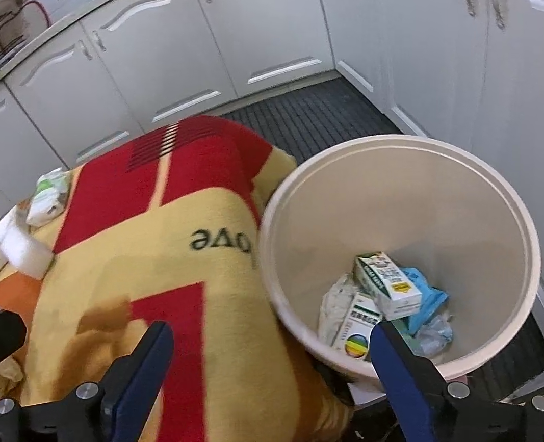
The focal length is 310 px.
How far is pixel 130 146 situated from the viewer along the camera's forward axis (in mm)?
343

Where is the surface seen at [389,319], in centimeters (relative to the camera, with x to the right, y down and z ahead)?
(15.5, 12.7, 37.8)

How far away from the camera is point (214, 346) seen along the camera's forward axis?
0.164 m

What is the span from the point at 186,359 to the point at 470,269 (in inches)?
14.40

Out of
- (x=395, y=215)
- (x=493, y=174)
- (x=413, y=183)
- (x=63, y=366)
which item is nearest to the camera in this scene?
(x=63, y=366)

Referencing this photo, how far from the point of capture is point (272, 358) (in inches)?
6.97

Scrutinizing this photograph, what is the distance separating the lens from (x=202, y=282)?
0.193 m

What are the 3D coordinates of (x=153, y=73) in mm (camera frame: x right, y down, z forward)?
(-491, -629, 1154)

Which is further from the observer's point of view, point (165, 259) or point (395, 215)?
point (395, 215)

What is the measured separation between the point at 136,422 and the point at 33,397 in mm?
190

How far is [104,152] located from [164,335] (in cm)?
151.3

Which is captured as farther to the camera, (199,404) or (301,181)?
(301,181)

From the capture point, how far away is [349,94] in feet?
4.032

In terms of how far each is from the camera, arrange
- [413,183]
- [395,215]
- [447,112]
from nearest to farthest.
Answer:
[413,183] < [395,215] < [447,112]

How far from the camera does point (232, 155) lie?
0.291 m

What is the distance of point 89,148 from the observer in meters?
1.320

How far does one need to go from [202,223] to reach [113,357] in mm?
113

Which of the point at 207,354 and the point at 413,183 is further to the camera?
the point at 413,183

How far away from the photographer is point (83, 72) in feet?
3.426

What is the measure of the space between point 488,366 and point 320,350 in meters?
0.528

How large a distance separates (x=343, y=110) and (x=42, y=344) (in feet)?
3.941

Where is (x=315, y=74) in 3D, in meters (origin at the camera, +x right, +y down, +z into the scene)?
(0.201, -0.675, 1.325)

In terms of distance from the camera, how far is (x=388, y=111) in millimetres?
961
